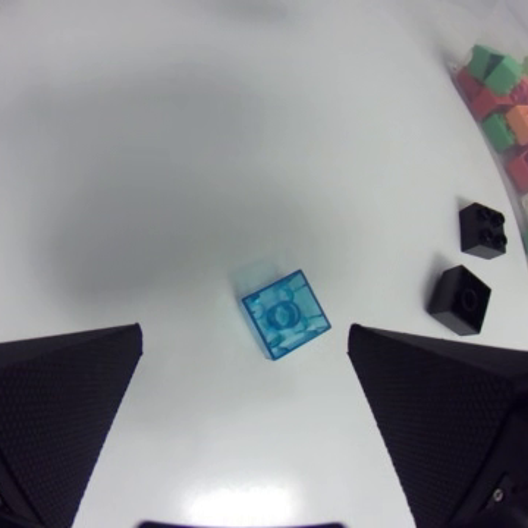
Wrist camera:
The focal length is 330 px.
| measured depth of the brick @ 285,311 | 14.9 centimetres |
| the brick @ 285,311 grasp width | 3.2 centimetres |
